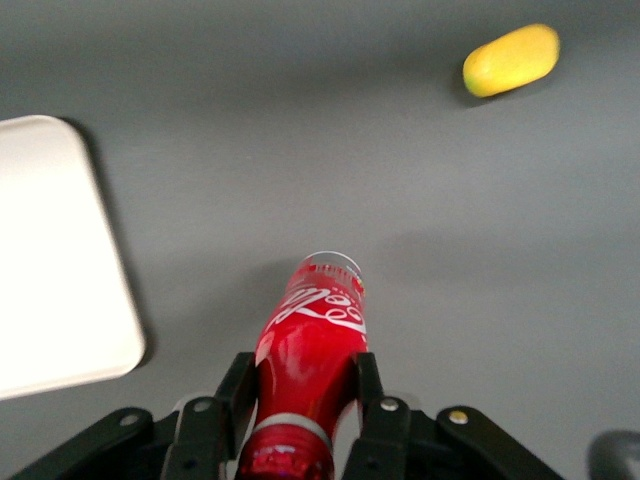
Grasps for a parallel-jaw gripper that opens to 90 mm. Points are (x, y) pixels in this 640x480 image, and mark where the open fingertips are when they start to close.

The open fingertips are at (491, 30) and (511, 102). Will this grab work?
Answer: Yes

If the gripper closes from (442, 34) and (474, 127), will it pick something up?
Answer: No

